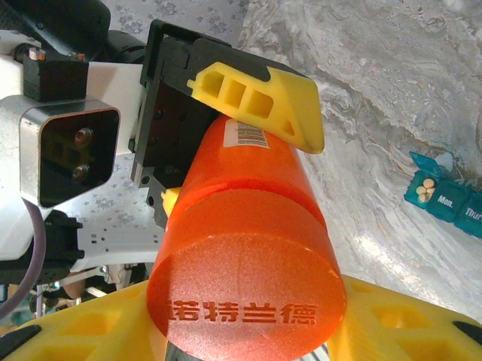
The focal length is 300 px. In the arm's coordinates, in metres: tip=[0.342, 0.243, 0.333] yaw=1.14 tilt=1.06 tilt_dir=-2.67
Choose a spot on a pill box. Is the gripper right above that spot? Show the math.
Pill box: pixel (444, 198)
Spot straight below the gripper: right of the picture
Gap right in the picture ≈ -0.048 m
Gap up in the picture ≈ 0.040 m
Picture right, in the arm's axes = (cos(yaw), sin(yaw)) = (cos(1.14), sin(1.14)) = (0.418, 0.909)
Picture up, in the arm's axes = (-sin(yaw), cos(yaw)) = (-0.909, 0.418)
Move = gap right * picture right + gap up * picture up = -0.048 * (0.418, 0.909) + 0.040 * (-0.909, 0.418) = (-0.056, -0.027) m
Goal = tip + move = (0.342, 0.243) + (-0.056, -0.027) = (0.286, 0.216) m
Length of the move = sqrt((-0.056)^2 + (-0.027)^2) = 0.062 m
Lined up (within 0.02 m)? 0.062 >= 0.02, so no
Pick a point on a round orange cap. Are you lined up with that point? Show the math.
Round orange cap: pixel (248, 285)
Spot straight below the gripper: right of the picture
Gap right in the picture ≈ 0.022 m, after correcting for the viewing angle (in raw pixels, the point is left of the landing spot)
Gap up in the picture ≈ 0.008 m
Picture right, in the arm's axes = (cos(yaw), sin(yaw)) = (cos(1.14), sin(1.14)) = (0.418, 0.909)
Picture up, in the arm's axes = (-sin(yaw), cos(yaw)) = (-0.909, 0.418)
Move = gap right * picture right + gap up * picture up = 0.022 * (0.418, 0.909) + 0.008 * (-0.909, 0.418) = (0.002, 0.023) m
Goal = tip + move = (0.342, 0.243) + (0.002, 0.023) = (0.344, 0.266) m
Length of the move = sqrt(0.002^2 + 0.023^2) = 0.023 m
Lined up (within 0.02 m)? 0.023 >= 0.02, so no
